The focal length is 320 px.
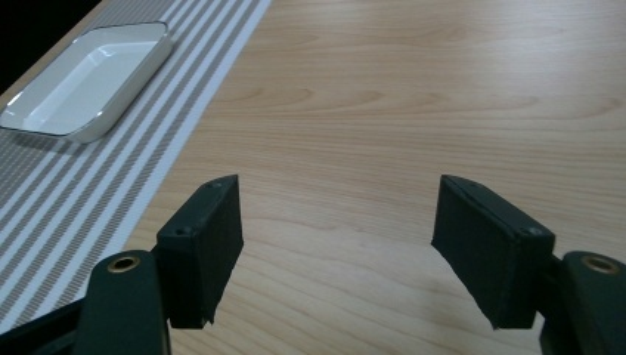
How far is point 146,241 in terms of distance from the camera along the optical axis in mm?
196

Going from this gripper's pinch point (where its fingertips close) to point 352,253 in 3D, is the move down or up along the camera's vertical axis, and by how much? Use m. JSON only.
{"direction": "down", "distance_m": 0.030}

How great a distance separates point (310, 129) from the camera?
0.677 feet

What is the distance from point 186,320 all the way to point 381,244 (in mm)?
100

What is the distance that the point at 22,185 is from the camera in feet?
0.882

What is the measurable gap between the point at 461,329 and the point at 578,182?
3.30 inches

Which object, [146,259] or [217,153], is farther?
[217,153]

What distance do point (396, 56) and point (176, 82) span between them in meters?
0.191

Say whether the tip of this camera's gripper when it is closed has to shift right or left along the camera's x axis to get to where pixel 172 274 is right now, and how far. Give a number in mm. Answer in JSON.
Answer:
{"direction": "left", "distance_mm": 39}

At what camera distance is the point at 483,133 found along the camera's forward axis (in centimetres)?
16.8

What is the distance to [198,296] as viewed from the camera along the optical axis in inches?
2.80

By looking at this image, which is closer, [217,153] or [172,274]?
[172,274]

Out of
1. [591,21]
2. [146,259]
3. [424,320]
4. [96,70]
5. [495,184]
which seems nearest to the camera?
[146,259]

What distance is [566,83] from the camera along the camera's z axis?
0.169m

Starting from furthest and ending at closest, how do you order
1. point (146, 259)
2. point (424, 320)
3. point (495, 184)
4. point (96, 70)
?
point (96, 70) > point (495, 184) > point (424, 320) > point (146, 259)

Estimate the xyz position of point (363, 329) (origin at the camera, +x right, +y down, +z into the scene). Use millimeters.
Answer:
(22, 64, 135)

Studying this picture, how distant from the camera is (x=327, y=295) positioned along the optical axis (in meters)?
0.147

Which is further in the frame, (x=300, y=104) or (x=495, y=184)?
(x=300, y=104)

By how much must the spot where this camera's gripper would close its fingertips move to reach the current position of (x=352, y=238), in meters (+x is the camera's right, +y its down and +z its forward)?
(0.011, 0.024, 0.046)

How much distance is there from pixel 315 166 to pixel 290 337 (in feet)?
0.300

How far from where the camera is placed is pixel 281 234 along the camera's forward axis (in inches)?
6.74

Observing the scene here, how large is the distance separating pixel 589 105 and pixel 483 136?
5.2cm

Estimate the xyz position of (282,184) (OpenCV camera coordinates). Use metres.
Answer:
(-0.017, 0.004, 0.189)

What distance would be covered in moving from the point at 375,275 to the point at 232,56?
22.6cm

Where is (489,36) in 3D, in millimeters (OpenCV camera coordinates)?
(114, -90, 205)

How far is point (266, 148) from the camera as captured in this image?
209 mm

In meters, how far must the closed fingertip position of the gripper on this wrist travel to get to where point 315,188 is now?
0.068
